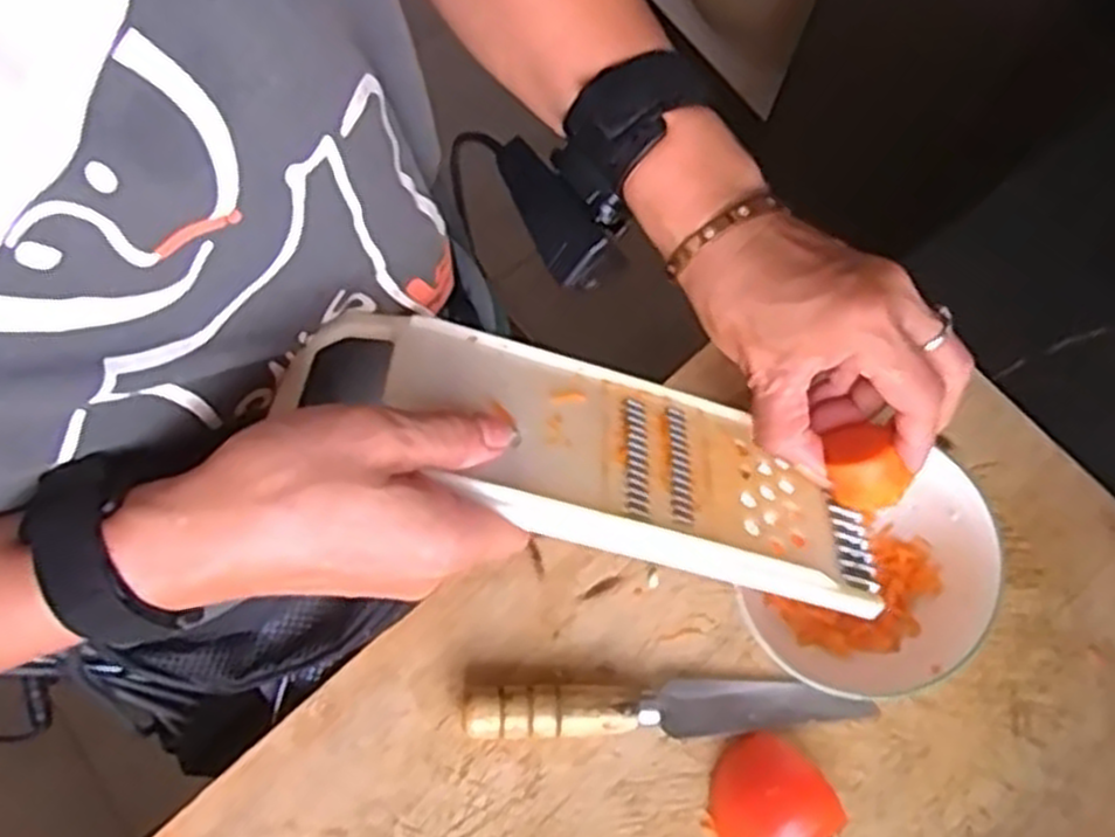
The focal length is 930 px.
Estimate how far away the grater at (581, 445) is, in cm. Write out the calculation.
Opposite edges: (283, 379), (873, 558)
Actual size across the view ≈ 24.3 cm
Apparent size = √((873 - 283)² + (558 - 379)²) = 617 px
Depth = focal length × actual size / apparent size = 930 × 24.3 / 617 = 36.6 cm
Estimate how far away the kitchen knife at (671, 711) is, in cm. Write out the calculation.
Opposite edges: (464, 708), (878, 708)
Actual size across the view ≈ 20.5 cm
Apparent size = 878 - 464 = 414 px
Depth = focal length × actual size / apparent size = 930 × 20.5 / 414 = 46.1 cm
